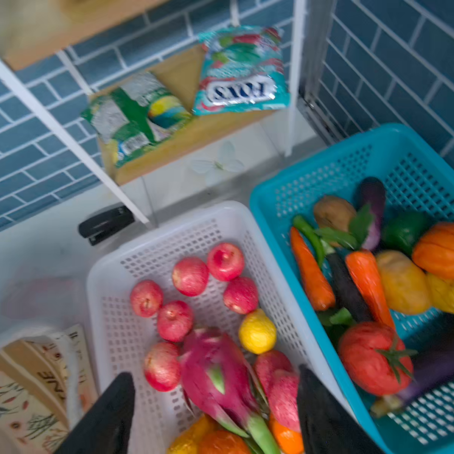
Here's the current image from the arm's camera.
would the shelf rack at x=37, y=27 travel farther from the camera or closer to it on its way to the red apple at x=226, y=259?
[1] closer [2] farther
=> [2] farther
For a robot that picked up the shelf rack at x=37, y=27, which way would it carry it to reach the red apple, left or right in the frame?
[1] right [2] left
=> [1] right
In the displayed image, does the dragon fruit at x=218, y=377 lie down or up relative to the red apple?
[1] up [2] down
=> [2] down
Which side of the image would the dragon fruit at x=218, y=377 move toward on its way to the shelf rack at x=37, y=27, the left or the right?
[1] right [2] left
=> [2] left
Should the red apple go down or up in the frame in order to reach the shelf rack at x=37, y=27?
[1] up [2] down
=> [1] up
